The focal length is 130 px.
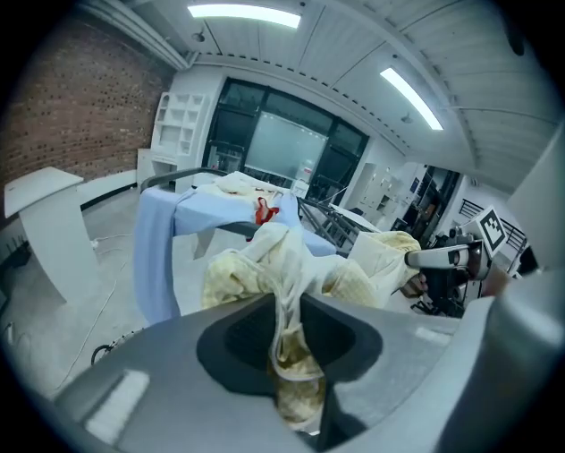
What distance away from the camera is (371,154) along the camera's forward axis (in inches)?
102.90

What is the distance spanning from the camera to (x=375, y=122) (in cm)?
220.1

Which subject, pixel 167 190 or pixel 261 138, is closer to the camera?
pixel 167 190

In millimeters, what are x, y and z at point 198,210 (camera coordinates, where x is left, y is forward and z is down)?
(128, 187, -24)

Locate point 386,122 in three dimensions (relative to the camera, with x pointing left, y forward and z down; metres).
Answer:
(-2.290, 2.066, -2.318)

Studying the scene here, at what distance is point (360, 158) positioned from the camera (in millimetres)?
2888

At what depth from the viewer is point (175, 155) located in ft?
5.66

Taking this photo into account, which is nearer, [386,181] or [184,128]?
[184,128]

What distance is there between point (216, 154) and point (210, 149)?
18.5cm

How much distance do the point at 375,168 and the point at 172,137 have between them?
4268 mm

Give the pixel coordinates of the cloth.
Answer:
(287, 292)

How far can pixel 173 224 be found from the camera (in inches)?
7.16

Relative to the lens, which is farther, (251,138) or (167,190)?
(251,138)

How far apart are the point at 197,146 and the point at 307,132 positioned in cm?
233.5

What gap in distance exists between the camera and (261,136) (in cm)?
258.7

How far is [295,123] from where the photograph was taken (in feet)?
8.30

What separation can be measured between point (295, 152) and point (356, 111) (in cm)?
163.1

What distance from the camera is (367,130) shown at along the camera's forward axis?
2.43 meters
